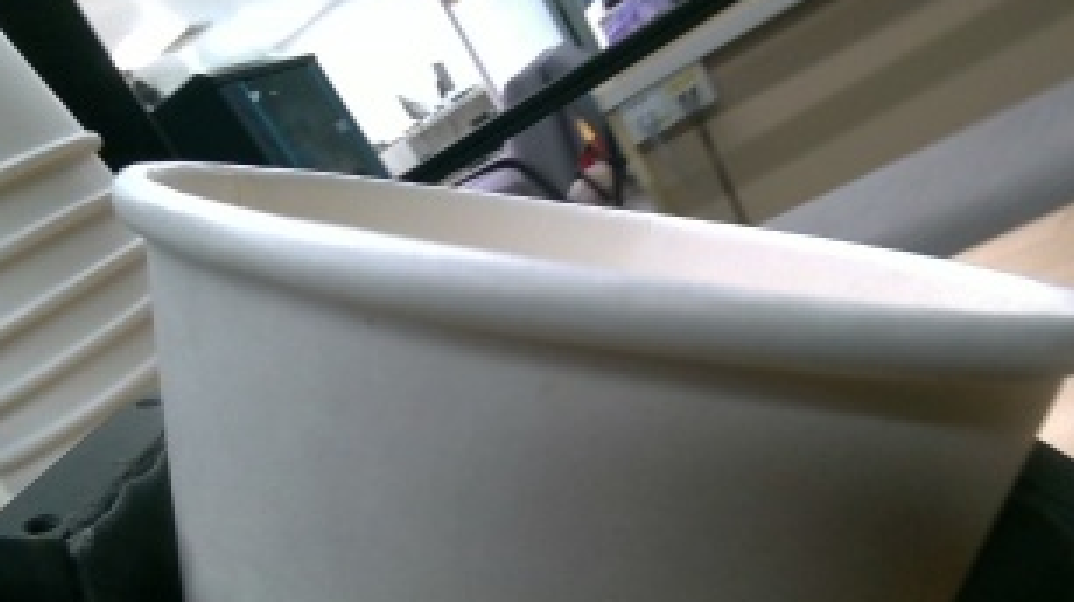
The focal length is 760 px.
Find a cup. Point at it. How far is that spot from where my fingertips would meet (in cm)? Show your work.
Where the fingertips would meet: at (533, 418), depth ≈ 11.2 cm
Cup: at (603, 449), depth ≈ 4.7 cm
Ahead = object depth − fingertip depth = 4.7 − 11.2 = -6.5 cm
Right of the fingertips ≈ -0.1 cm
Down from the fingertips ≈ -0.2 cm
Straight-line distance = √(ahead² + right² + down²) = √((-6.5)² + (-0.1)² + (-0.2)²) = 6.5 cm
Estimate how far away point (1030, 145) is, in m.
1.883
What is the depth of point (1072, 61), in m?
1.307
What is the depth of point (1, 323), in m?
0.195
